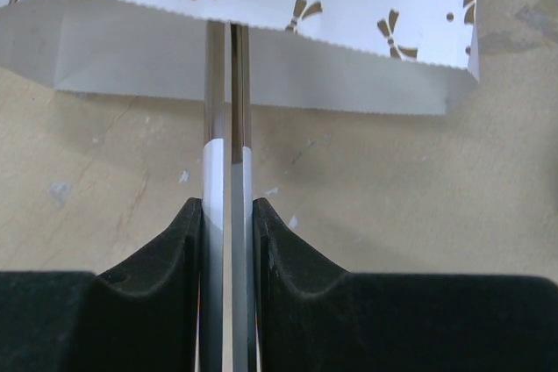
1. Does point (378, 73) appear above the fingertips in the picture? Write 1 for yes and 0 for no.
1
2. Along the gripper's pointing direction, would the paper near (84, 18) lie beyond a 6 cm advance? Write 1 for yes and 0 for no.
1
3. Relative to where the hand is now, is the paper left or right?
left
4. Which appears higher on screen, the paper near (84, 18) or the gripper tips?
the paper near (84, 18)
